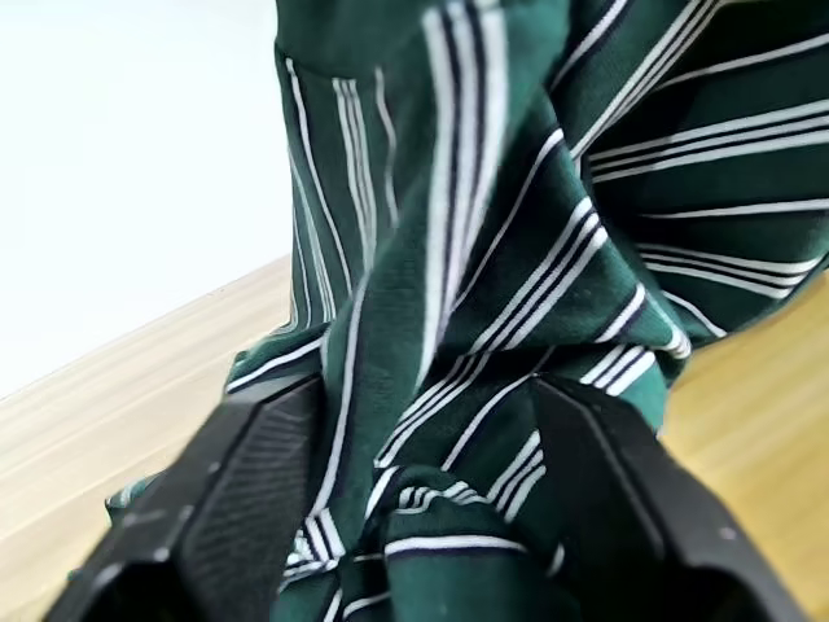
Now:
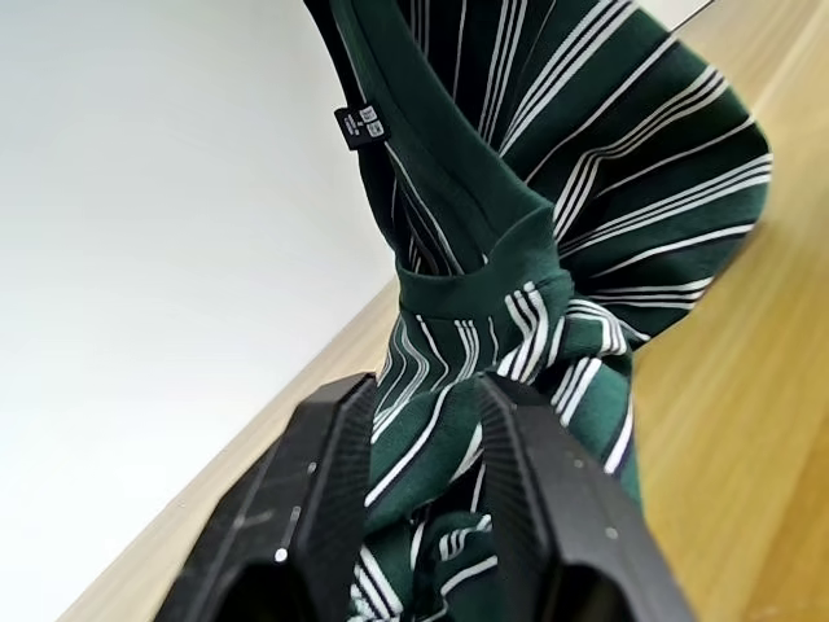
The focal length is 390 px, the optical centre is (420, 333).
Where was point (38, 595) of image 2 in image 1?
[3, 370]
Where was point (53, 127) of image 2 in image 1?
out of view
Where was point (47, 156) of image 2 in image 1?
out of view
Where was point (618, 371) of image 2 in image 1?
moved
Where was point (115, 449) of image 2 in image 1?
[108, 262]
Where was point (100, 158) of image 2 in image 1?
out of view
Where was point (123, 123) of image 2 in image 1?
out of view
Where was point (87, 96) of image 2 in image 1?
out of view
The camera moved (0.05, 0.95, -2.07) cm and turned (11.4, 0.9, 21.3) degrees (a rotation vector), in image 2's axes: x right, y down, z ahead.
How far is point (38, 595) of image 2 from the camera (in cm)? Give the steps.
Match in image 1: (3, 370)
Lens distortion: too large to triangulate
Estimated depth ≈ 50.0 cm
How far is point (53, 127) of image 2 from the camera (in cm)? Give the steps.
Match in image 1: out of view, so can't triangulate
Estimated depth ≈ 53.0 cm
